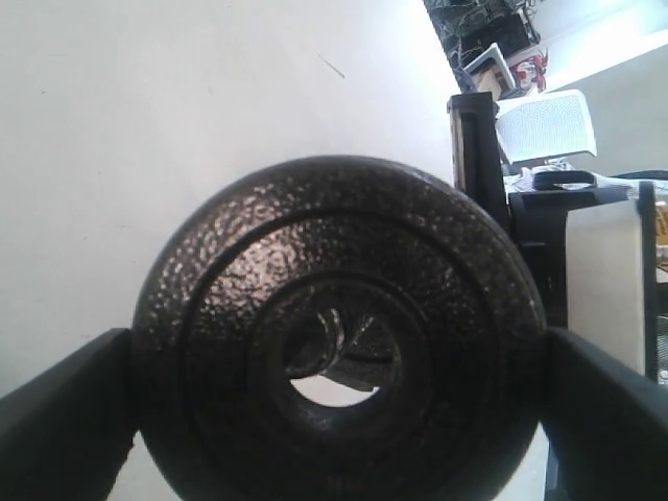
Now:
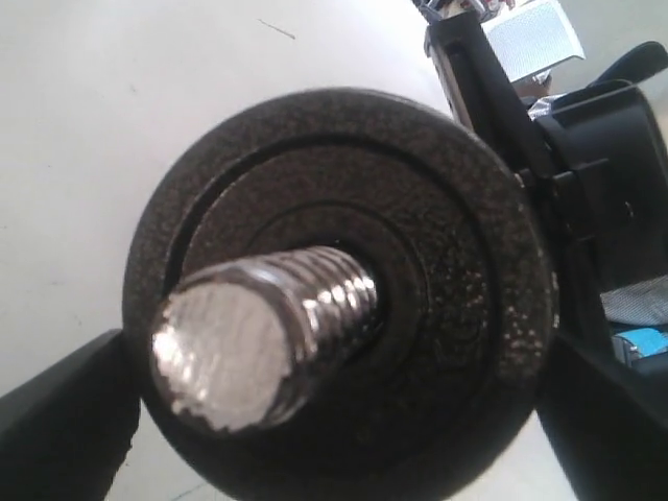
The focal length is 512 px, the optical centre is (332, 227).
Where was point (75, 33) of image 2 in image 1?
[177, 34]
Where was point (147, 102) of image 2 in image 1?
[218, 103]
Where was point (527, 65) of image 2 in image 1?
[541, 148]
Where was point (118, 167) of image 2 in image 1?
[186, 149]
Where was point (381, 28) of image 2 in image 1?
[418, 86]
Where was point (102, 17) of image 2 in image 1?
[200, 26]
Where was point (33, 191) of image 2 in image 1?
[122, 151]
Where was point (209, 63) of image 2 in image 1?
[272, 82]
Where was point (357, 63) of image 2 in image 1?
[390, 110]
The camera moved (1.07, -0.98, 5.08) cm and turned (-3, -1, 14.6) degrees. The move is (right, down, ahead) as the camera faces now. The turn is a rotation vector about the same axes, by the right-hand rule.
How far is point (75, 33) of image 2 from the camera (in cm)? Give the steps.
Same point in image 1: (177, 34)
Lens distortion: small
Without the rotation = (177, 34) rotated by (3, 1, -14.6) degrees = (136, 50)
Shift in x = 136 − 75 = 61 px
Pixels from centre = 136 − 332 = -196 px
Depth = (focal length × move right − pixels from centre × move ahead) ÷ shift = (512 × 1.07 − (-196) × 5.08) ÷ 61 = (547.84 − (-995.68)) ÷ 61 = 1543.52 ÷ 61 = 25.3 cm
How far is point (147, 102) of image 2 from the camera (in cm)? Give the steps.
Same point in image 1: (218, 103)
Lens distortion: small
Without the rotation = (218, 103) rotated by (3, 1, -14.6) degrees = (195, 107)
Shift in x = 195 − 147 = 48 px
Pixels from centre = 195 − 332 = -137 px
Depth = (focal length × move right − pixels from centre × move ahead) ÷ shift = (512 × 1.07 − (-137) × 5.08) ÷ 48 = (547.84 − (-695.96)) ÷ 48 = 1243.8 ÷ 48 = 25.9 cm
